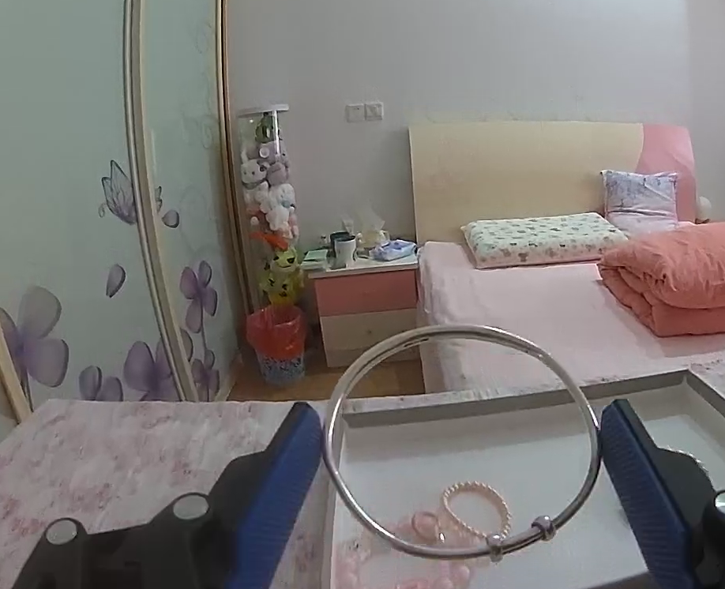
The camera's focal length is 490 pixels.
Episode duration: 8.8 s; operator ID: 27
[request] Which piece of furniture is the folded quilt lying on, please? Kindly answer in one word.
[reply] Bed
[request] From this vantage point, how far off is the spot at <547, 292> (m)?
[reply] 1.54 metres
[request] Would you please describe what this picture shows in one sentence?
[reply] A gripper holds up a round metal ring over a shallow tray of jewellery on a floral cloth, in a bedroom with a pink bed, a nightstand, a column of stuffed toys and flower-patterned sliding doors.
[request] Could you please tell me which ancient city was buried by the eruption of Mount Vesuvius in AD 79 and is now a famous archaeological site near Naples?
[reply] The city was Pompeii.
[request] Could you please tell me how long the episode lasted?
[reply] 8.8 seconds
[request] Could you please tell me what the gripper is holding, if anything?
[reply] The gripper is holding a silver-coloured bangle.
